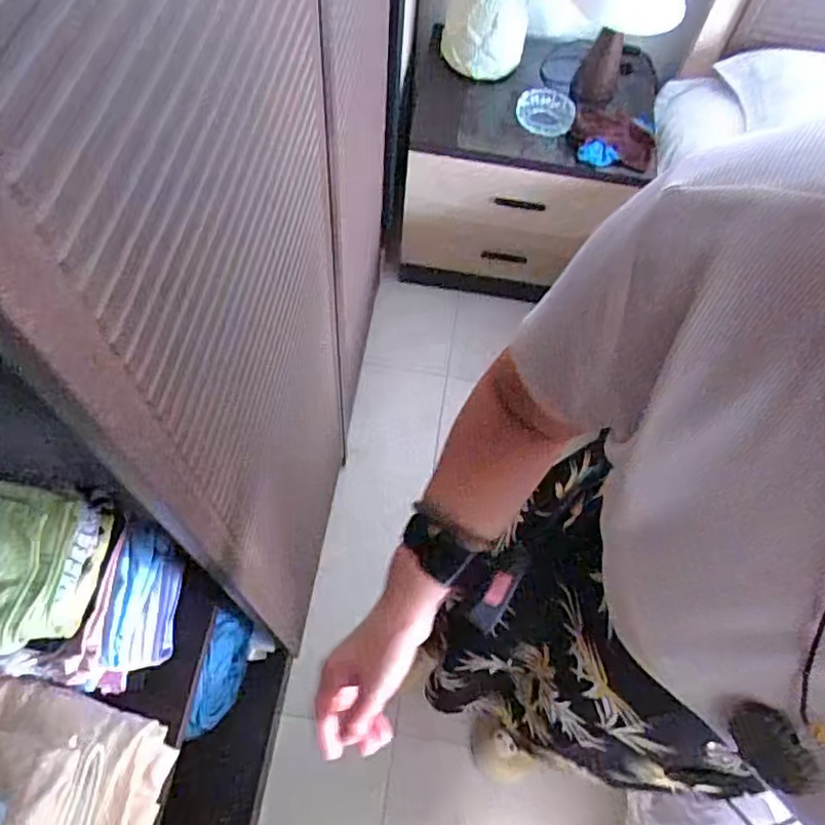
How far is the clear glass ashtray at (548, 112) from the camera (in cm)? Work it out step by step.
Opposite edges: (515, 112), (576, 112)
Real span ~ 12.7 cm
Span in the image = 576 - 515 = 61 px
Focal length ~ 630 px
Distance = focal length * real span / span in the image = 630 * 12.7 / 61 = 131.2 cm
